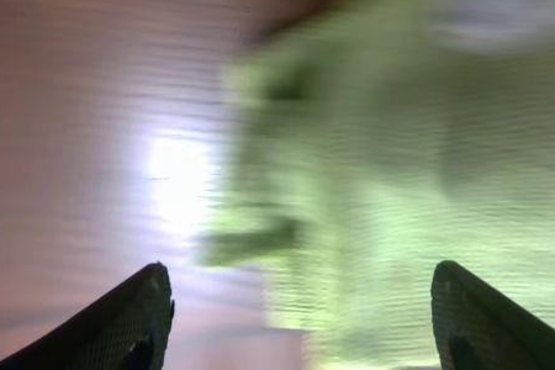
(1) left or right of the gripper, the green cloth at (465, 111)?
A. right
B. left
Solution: A.
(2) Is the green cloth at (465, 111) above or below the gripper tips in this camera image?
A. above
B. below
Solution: A.
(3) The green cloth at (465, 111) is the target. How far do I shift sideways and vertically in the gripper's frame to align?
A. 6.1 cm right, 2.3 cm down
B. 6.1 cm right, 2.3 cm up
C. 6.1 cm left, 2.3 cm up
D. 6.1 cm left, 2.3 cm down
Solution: B.
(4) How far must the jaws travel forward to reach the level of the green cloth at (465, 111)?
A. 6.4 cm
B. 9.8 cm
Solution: A.
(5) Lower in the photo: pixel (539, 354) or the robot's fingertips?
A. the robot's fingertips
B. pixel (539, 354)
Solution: B.
